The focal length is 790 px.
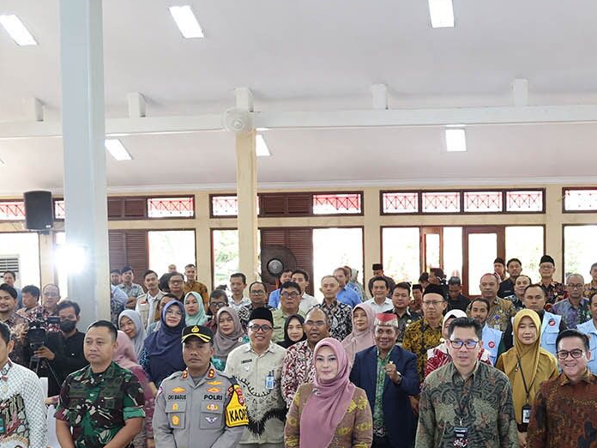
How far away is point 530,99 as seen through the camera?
37.9 ft

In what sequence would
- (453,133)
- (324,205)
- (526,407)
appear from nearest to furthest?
(526,407) → (453,133) → (324,205)

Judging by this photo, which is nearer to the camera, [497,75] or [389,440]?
[389,440]

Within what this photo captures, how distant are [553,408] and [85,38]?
16.0 ft

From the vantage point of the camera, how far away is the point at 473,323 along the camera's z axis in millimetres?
3960

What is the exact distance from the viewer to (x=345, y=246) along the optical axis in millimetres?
15268

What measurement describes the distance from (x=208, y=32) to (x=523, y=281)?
17.0 ft

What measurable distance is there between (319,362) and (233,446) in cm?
72

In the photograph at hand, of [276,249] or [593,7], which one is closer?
[593,7]

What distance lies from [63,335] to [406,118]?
636cm

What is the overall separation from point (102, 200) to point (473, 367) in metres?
3.92

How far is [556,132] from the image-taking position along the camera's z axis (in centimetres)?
1270

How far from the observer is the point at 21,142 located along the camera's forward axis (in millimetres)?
14857

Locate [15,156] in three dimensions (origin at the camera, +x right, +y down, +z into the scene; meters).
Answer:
(-5.17, -1.20, 15.41)

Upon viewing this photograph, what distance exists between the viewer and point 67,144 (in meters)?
6.82

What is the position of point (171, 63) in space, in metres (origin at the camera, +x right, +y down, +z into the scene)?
(-1.73, -2.21, 11.55)

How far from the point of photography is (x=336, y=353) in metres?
4.09

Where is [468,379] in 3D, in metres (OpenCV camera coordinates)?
(0.89, 0.81, 4.02)

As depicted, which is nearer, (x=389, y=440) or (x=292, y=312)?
(x=389, y=440)

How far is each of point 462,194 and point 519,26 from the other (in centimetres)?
505

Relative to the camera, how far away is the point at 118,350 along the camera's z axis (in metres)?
6.15

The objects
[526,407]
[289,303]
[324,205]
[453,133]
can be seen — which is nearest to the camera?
[526,407]

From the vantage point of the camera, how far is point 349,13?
1012 cm
